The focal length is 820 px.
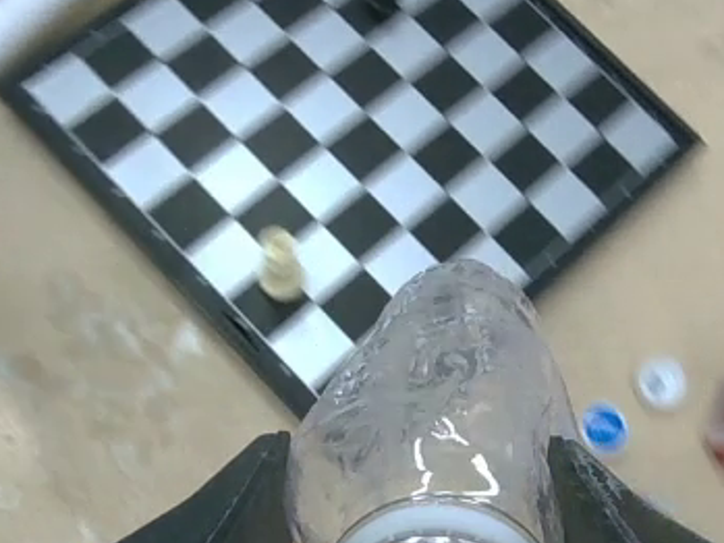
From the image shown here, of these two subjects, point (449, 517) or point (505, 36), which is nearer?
point (449, 517)

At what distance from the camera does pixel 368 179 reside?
501 mm

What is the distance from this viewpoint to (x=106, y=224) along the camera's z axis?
503mm

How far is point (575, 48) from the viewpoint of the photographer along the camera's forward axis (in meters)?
0.545

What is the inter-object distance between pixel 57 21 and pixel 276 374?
0.266 meters

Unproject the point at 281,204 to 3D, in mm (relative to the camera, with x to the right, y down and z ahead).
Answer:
(-46, -38, 492)

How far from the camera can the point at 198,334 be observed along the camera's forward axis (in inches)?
18.98

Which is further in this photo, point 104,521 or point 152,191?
point 152,191

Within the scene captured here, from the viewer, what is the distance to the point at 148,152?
499 millimetres

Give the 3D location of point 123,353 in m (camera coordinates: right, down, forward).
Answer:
(-0.135, 0.048, 0.476)

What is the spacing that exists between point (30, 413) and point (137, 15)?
25.0 centimetres

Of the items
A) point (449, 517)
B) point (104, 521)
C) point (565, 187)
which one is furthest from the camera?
point (565, 187)

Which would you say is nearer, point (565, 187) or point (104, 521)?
point (104, 521)

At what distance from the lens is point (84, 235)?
1.641 ft

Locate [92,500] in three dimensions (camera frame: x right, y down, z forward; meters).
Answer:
(-0.146, 0.125, 0.446)

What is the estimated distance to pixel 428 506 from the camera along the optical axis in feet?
0.383

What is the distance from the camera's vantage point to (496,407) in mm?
136

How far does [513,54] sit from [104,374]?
322 millimetres

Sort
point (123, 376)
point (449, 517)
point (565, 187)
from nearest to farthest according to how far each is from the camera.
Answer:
point (449, 517), point (123, 376), point (565, 187)

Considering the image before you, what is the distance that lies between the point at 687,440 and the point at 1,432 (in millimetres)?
396

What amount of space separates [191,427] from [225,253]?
0.330ft

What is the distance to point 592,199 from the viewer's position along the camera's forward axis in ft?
1.660

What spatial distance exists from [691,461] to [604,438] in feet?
0.204
